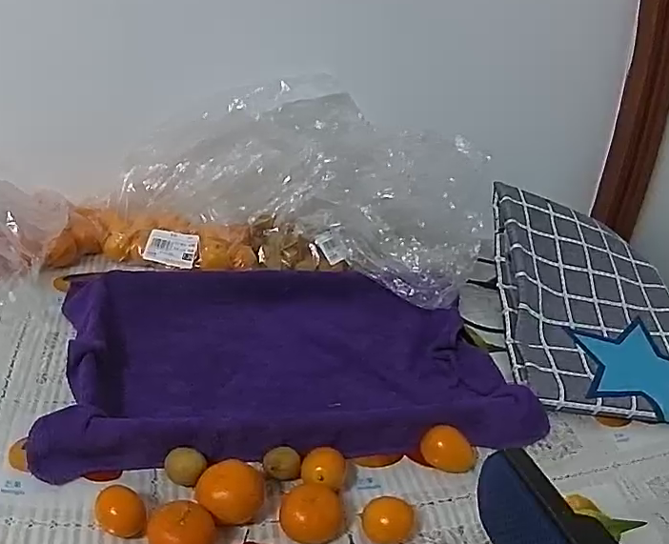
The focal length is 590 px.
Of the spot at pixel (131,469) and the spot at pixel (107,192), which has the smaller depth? spot at pixel (131,469)
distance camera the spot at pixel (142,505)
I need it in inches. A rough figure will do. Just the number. 13
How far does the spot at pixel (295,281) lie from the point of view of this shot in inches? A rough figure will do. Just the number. 23
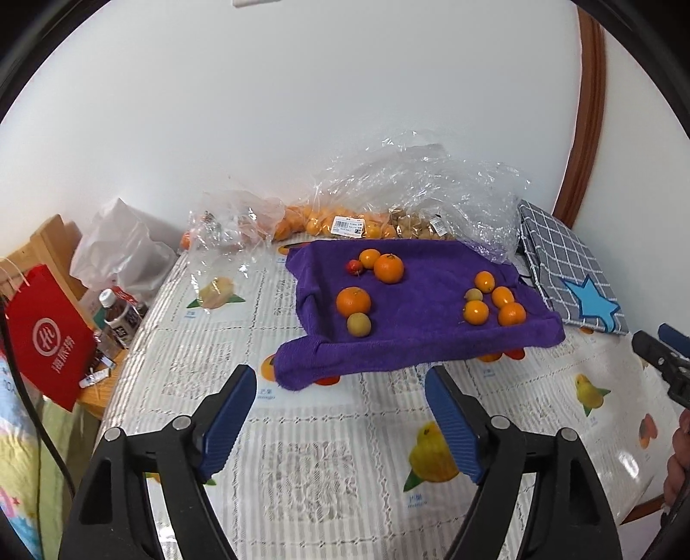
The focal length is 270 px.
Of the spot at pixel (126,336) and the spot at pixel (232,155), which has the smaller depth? spot at pixel (126,336)
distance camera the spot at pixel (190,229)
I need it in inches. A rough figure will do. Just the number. 15
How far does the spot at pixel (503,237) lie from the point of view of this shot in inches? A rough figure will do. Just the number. 16
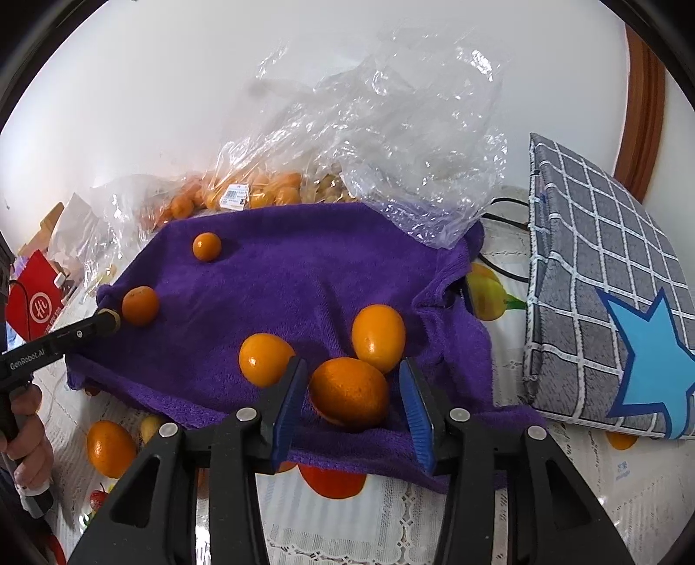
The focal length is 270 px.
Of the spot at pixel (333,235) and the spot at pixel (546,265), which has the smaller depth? spot at pixel (546,265)
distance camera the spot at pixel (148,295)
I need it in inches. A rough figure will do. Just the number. 8
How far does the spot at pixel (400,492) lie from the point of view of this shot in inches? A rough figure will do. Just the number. 4
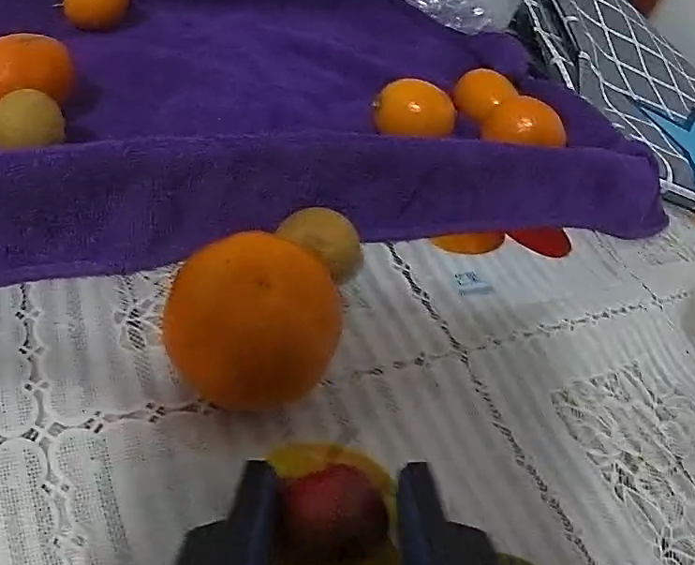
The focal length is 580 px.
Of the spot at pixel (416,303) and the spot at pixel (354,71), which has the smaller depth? spot at pixel (416,303)
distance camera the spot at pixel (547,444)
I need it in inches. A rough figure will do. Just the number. 6
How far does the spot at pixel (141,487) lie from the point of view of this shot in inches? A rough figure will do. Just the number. 5
